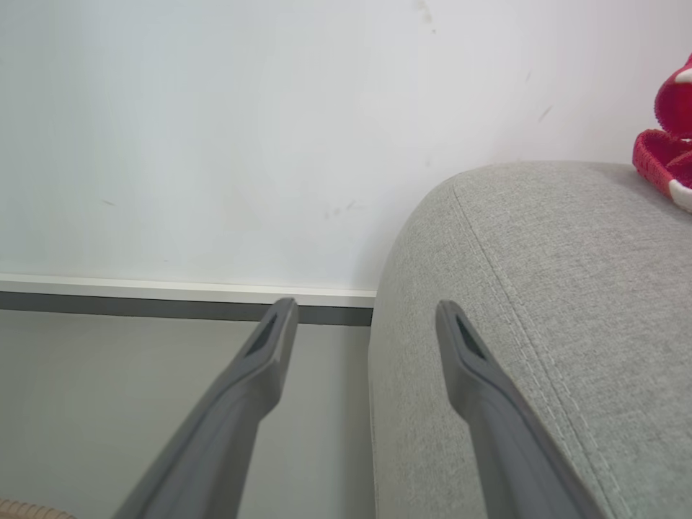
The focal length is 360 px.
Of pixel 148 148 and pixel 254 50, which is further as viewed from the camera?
pixel 148 148

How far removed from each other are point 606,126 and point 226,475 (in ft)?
1.633

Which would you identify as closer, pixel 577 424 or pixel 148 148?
pixel 577 424

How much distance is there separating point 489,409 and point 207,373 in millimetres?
482

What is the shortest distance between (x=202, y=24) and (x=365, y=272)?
33.2cm

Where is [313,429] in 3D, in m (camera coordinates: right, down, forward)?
(-0.042, 0.212, 0.426)

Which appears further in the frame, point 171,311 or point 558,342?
point 171,311

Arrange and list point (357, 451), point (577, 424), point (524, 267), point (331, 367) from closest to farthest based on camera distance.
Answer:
point (577, 424) → point (524, 267) → point (357, 451) → point (331, 367)

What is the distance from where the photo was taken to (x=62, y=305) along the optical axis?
542 millimetres

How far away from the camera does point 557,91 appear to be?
0.373 meters

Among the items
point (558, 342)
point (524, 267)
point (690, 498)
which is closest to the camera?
point (690, 498)

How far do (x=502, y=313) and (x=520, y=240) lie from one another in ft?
0.164

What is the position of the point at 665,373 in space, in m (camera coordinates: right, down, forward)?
(0.111, 0.039, 0.109)

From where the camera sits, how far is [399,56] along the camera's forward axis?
0.362 metres

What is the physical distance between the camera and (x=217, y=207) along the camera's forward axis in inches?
18.07

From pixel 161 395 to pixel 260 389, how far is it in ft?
1.474

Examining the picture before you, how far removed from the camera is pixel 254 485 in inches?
14.48

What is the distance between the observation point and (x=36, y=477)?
35.7cm

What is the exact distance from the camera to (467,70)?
1.202 ft

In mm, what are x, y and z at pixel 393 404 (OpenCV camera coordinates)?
(29, 89, 210)

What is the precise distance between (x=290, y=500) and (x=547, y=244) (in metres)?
0.361

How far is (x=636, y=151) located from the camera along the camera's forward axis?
213 mm

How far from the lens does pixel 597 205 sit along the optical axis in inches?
7.63
